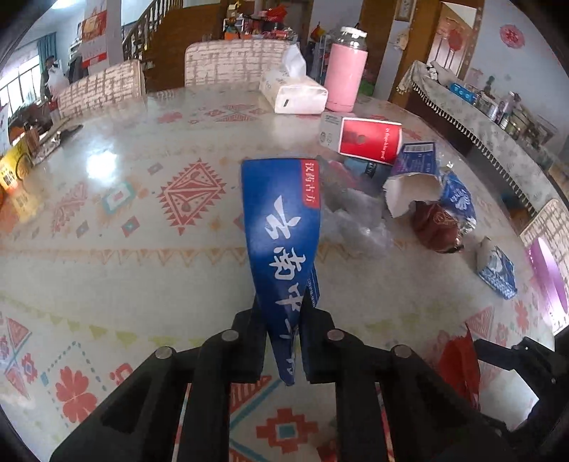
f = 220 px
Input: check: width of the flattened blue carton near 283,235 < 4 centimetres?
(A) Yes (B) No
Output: A
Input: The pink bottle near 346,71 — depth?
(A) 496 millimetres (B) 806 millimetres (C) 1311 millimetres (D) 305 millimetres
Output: D
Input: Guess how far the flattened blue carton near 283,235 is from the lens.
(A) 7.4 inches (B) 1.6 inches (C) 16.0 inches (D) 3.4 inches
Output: D
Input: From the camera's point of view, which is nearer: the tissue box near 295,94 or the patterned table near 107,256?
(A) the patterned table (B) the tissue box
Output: A
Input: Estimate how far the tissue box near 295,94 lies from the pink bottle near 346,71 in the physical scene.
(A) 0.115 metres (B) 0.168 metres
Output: A
